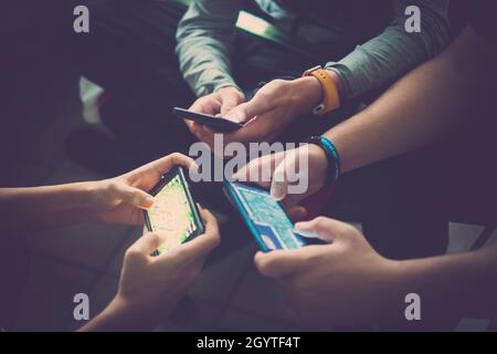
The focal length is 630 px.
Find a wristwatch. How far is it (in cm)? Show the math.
Pixel: (327, 91)
Endpoints: (318, 65), (330, 111)
Apparent size = √((330 - 318)² + (111 - 65)²) = 48 px
Real size ≈ 6.5 cm
Distance = focal length × real size / apparent size = 630 × 6.5 / 48 = 85.3 cm
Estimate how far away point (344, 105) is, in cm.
90.5
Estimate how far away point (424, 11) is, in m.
0.861
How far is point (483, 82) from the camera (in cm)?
84.2
